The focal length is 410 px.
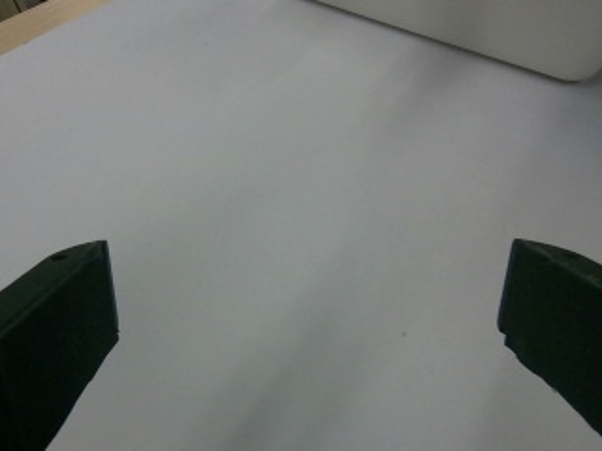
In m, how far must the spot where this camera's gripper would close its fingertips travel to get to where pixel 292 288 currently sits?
0.087

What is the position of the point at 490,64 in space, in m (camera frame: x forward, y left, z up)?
(0.319, -0.143, 0.123)

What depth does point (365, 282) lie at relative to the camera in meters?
0.202

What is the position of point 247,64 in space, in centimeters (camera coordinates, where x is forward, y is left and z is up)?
(31.0, 4.2, 12.3)

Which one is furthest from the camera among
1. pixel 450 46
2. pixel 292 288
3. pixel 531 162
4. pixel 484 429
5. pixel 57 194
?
pixel 450 46

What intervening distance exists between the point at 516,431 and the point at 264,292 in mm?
117

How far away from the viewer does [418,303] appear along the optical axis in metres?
0.196

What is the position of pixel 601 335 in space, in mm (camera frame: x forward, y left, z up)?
(73, -51, -19)

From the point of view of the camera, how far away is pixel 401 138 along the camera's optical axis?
0.267m

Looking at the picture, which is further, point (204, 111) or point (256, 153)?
point (204, 111)

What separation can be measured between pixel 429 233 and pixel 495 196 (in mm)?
51

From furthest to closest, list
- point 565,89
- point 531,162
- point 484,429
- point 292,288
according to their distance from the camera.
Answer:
point 565,89, point 531,162, point 292,288, point 484,429

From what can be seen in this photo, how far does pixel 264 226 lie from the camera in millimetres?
219

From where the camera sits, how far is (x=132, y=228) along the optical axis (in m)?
0.213

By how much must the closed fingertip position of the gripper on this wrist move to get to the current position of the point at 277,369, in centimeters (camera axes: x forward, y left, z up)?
(6.0, 1.2, -5.4)

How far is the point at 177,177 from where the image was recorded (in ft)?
0.777

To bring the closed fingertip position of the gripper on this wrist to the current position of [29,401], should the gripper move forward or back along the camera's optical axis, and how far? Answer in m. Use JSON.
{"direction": "back", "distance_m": 0.053}

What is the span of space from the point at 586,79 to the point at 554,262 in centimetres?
30.3

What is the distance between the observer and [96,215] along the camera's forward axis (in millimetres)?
217

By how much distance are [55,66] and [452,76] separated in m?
0.301

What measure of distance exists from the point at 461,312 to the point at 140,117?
22.8cm

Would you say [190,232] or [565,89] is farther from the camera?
[565,89]

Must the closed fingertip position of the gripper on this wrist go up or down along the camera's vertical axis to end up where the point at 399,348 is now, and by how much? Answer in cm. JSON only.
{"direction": "down", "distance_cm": 4.7}

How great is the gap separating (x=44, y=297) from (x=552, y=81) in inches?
13.83

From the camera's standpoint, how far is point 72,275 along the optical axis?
0.242ft

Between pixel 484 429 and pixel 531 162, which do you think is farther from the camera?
pixel 531 162

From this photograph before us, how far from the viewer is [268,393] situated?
167 mm
